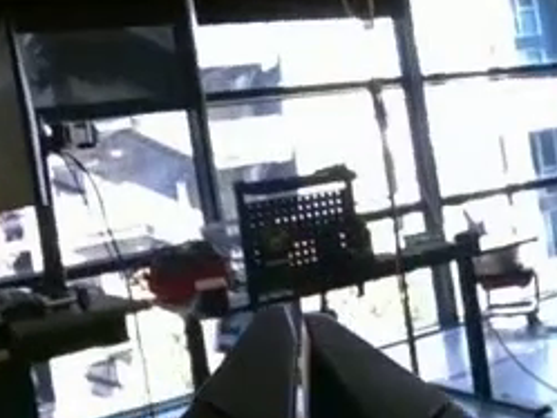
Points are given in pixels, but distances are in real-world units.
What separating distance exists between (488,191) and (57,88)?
2902 millimetres

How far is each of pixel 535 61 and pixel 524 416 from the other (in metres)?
2.987

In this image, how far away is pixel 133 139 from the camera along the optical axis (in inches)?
150.06

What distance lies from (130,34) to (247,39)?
2.269ft

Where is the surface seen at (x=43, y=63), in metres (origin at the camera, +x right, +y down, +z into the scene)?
(-1.203, -0.742, 3.655)

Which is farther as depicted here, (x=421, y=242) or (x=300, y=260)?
(x=421, y=242)

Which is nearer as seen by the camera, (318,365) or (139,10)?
(318,365)

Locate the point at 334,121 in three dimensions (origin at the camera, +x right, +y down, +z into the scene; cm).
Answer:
(33.1, -52.9, 444.1)

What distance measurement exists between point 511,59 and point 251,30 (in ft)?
6.661

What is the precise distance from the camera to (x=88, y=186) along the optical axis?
3674 millimetres

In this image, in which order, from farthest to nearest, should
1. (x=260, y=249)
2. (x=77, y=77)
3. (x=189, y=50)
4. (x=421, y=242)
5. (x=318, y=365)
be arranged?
1. (x=189, y=50)
2. (x=77, y=77)
3. (x=421, y=242)
4. (x=260, y=249)
5. (x=318, y=365)

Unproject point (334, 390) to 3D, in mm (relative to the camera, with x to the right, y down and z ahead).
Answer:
(6, 20, 82)

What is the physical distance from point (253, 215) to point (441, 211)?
2504 mm

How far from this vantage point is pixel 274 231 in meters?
2.558

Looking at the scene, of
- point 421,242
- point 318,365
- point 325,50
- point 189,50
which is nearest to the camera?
point 318,365

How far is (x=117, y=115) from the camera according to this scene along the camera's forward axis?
378.8 cm

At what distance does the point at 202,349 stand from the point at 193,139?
4.933 feet

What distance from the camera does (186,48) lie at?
4033 millimetres

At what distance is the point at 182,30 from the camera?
13.213 feet

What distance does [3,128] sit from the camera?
127.4 cm

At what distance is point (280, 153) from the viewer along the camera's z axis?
4238mm

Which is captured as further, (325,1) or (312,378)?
(325,1)

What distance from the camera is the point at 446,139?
15.899 feet
